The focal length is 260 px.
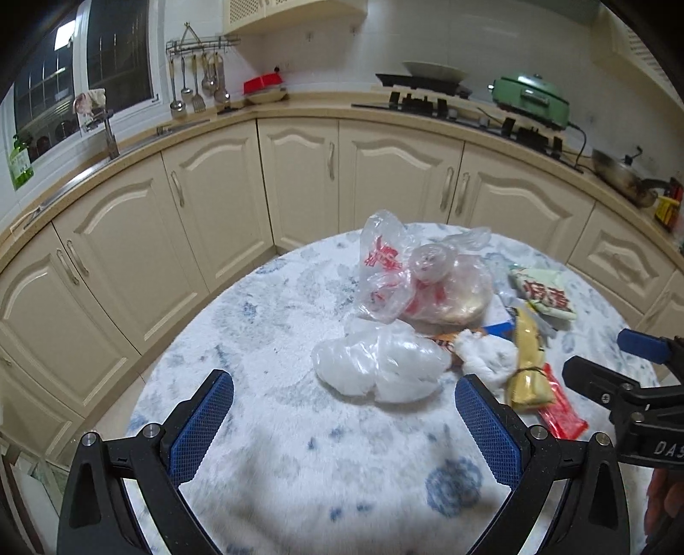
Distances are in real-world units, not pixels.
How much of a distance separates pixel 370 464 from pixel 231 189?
107.8 cm

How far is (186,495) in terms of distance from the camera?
139 mm

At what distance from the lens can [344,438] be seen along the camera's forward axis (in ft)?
0.613

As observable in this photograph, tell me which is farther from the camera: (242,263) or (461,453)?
(242,263)

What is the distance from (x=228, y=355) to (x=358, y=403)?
125 millimetres

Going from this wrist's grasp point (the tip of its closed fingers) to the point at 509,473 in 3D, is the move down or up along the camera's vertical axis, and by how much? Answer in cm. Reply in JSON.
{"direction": "down", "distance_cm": 2.3}

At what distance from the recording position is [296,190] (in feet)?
3.417

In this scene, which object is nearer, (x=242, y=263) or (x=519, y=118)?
(x=519, y=118)

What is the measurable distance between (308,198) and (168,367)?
94.6cm

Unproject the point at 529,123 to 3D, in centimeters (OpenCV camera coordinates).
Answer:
(53.7, -50.6, 52.3)

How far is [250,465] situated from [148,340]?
998 mm

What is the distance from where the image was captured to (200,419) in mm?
82

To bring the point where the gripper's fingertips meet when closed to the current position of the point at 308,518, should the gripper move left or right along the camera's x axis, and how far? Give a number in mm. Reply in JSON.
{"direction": "left", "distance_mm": 24}

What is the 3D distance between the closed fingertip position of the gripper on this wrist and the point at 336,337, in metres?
0.121

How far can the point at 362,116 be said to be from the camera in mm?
698

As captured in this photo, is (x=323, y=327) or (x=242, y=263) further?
(x=242, y=263)

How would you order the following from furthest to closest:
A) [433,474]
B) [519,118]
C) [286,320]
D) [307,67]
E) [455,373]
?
[307,67] > [519,118] > [286,320] > [455,373] > [433,474]

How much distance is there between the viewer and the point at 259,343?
24.5 cm

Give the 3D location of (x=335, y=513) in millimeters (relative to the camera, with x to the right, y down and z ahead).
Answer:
(-6, 149, 145)

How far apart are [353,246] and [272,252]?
1105 mm

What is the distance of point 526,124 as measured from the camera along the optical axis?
530mm

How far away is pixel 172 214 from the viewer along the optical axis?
0.776 metres

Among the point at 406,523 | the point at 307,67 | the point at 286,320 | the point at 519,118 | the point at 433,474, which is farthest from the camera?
the point at 307,67

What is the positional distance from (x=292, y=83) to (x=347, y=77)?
361 millimetres

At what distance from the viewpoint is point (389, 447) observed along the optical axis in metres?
0.182

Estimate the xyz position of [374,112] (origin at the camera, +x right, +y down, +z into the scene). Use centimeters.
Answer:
(9.2, -55.2, 67.0)

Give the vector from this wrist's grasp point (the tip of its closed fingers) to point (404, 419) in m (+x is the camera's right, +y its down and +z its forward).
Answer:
(0.048, 0.061, 0.067)
